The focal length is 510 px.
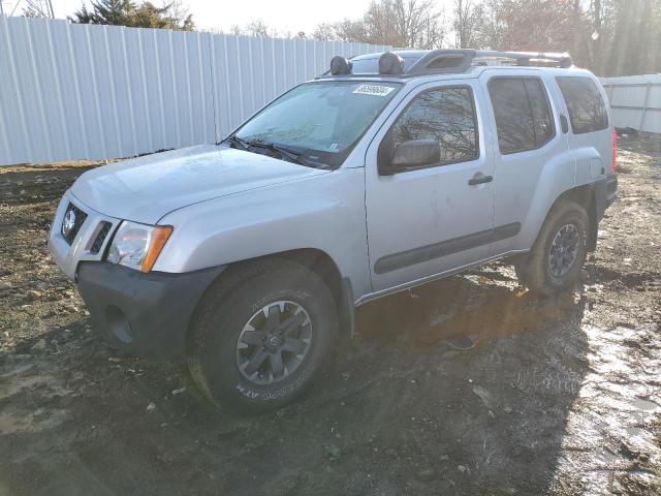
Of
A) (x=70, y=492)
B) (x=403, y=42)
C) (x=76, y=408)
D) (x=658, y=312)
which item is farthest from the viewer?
(x=403, y=42)

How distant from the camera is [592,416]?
9.62ft

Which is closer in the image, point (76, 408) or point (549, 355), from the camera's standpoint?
point (76, 408)

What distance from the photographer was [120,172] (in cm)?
323

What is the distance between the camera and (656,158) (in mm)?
13039

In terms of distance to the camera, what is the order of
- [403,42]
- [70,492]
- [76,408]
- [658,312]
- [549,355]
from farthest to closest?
1. [403,42]
2. [658,312]
3. [549,355]
4. [76,408]
5. [70,492]

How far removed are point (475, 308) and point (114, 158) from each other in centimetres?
798

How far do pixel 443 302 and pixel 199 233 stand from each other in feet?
8.49

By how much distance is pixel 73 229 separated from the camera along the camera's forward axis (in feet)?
9.64

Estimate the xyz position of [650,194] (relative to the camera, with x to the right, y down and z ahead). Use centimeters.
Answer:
(544, -91, 872)

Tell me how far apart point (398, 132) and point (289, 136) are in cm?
78

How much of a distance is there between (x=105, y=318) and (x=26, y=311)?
192 centimetres

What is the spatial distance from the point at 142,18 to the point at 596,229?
53.1 ft

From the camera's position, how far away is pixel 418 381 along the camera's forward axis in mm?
3242

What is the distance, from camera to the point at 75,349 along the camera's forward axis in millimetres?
3520

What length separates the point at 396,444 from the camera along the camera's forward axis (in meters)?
2.67

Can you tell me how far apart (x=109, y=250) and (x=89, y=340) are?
1.36 metres

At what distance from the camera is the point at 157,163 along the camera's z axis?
10.9 ft

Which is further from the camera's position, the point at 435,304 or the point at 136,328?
the point at 435,304

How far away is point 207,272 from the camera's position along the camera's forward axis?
2.49m

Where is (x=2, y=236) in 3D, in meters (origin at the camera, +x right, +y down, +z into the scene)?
(-3.74, -0.14, 5.84)

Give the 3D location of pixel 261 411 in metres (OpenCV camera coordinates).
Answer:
(-0.38, 0.91, 2.86)

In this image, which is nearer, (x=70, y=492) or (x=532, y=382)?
(x=70, y=492)
